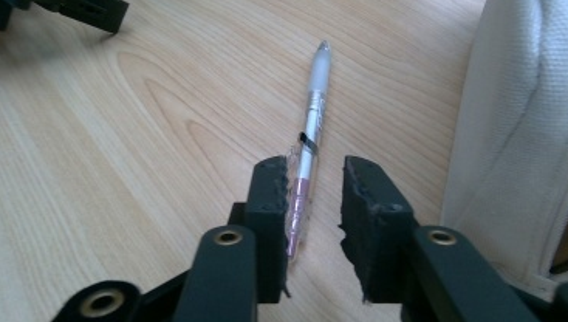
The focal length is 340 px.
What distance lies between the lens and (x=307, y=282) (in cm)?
13.6

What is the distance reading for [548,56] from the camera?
7.1 cm

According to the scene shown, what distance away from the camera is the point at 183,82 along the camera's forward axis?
0.210 metres

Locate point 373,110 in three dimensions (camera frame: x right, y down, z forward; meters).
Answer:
(0.051, -0.029, 0.191)

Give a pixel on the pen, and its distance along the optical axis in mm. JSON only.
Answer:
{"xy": [310, 144], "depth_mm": 169}

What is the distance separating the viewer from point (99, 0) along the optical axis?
220 millimetres

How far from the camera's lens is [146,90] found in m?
0.207

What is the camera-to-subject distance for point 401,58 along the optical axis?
0.218m

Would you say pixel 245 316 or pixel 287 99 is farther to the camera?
pixel 287 99

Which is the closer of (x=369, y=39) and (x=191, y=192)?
(x=191, y=192)

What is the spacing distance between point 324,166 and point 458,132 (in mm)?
66

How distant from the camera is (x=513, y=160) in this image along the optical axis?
0.087 metres

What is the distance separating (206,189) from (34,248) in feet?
0.258

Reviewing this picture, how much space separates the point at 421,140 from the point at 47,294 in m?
0.186

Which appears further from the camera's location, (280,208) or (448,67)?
(448,67)

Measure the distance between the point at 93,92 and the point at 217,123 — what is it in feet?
0.281

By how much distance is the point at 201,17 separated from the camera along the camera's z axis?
0.254 metres

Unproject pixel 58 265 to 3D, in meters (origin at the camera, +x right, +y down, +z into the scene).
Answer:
(-0.097, 0.045, 0.144)
